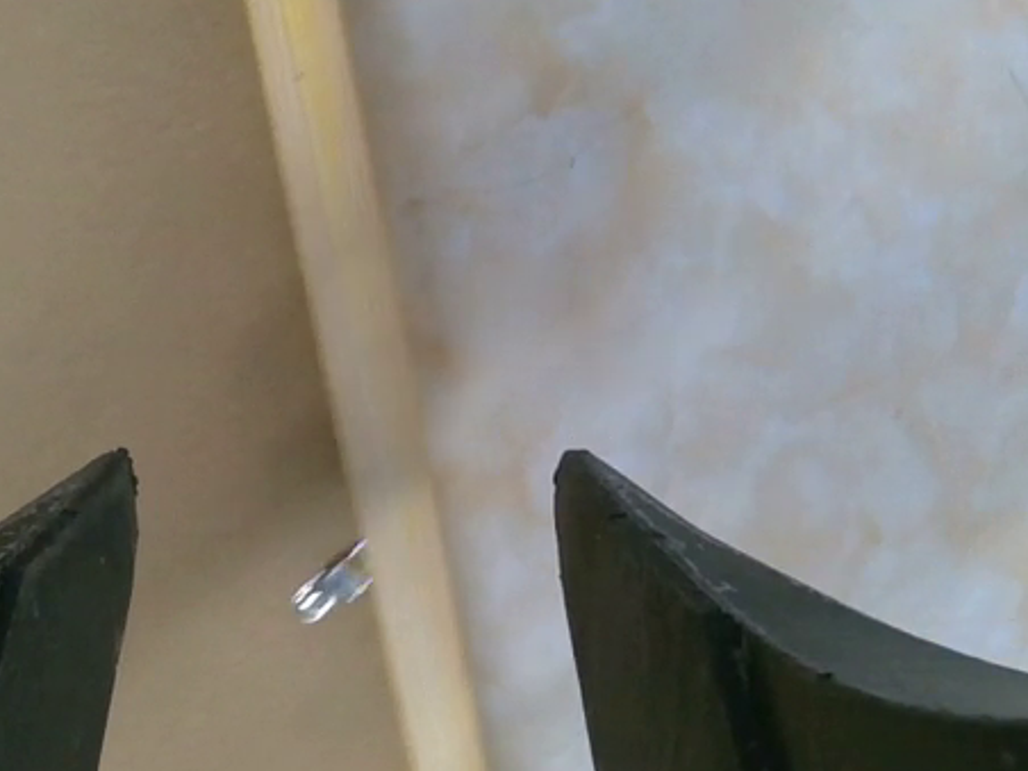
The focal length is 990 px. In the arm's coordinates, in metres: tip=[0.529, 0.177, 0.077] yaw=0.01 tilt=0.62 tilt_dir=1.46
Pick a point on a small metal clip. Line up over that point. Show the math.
Small metal clip: pixel (342, 581)
Spot straight below the gripper: (331, 383)
Offset right in the image ≈ 0.003 m
Offset up in the image ≈ -0.044 m
Image right, in the arm's axes = (cos(yaw), sin(yaw)) = (cos(0.01), sin(0.01)) = (1.000, 0.010)
Image up, in the arm's axes = (-sin(yaw), cos(yaw)) = (-0.010, 1.000)
Move = offset right * image right + offset up * image up = 0.003 * (1.000, 0.010) + (-0.044) * (-0.010, 1.000) = (0.003, -0.044) m
New position = tip + move = (0.529, 0.177) + (0.003, -0.044) = (0.532, 0.133) m
Length of the move = sqrt(0.003^2 + (-0.044)^2) = 0.044 m
Already lined up (within 0.02 m)? 0.044 >= 0.02, so no
